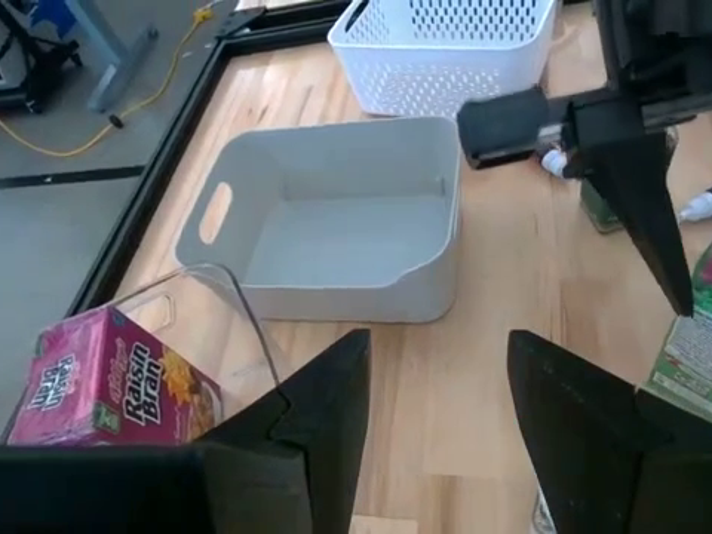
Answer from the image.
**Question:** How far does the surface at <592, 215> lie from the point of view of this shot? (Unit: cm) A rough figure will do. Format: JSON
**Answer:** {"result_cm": 35}

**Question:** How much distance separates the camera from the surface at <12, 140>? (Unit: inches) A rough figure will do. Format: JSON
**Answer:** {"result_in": 101}

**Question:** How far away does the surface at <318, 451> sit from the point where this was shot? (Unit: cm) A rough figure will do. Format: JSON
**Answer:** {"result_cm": 7}

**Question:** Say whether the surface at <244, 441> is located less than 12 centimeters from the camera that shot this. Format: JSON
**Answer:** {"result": true}

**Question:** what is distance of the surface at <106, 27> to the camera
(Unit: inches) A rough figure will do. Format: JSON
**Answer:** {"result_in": 101}

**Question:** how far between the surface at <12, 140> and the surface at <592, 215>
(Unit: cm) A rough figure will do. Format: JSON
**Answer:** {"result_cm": 297}

